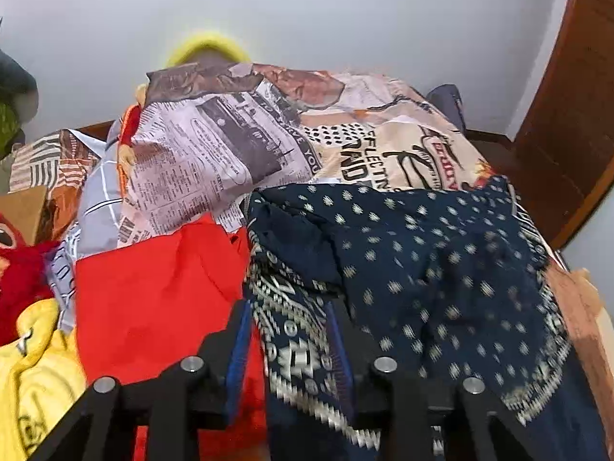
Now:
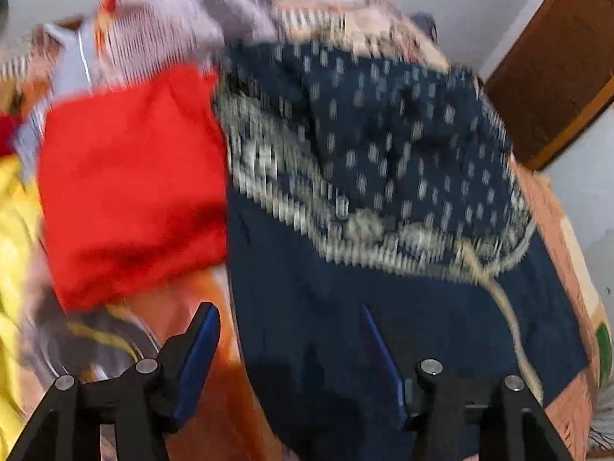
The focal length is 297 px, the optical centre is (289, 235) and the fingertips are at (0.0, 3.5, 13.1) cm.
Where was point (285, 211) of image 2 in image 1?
[321, 416]
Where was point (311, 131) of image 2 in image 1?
[345, 312]
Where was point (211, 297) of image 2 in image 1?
out of view
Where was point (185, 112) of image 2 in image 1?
[217, 288]
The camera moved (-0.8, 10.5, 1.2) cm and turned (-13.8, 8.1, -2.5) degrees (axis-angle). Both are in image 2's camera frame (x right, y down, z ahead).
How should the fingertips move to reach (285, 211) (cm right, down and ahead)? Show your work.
Same point in image 1: (321, 416)
Lens distortion: too large to triangulate
Depth by eye ≈ 21.8 cm
Right of the camera = (x - centre x) × depth / focal length = (285 - 289) × 21.8 / 297 = -0.3 cm
Down from the camera = (y - centre y) × depth / focal length = (211 - 235) × 21.8 / 297 = -1.8 cm
Offset = (right, down, depth) - fingertips = (-0.3, -1.8, 21.8) - (0.0, 3.5, 13.1) = (-0.3, -5.3, 8.7) cm
Would closing now pinch that exact spot? no
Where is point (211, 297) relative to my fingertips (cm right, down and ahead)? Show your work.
Same point in image 1: out of view, so can't triangulate
Depth by eye ≈ 22.8 cm
Right of the camera ≈ -6.3 cm
Down from the camera ≈ 4.9 cm
Offset = (right, down, depth) - fingertips = (-6.3, 4.9, 22.8) - (0.0, 3.5, 13.1) = (-6.3, 1.4, 9.7) cm
Would closing now pinch that exact spot? no
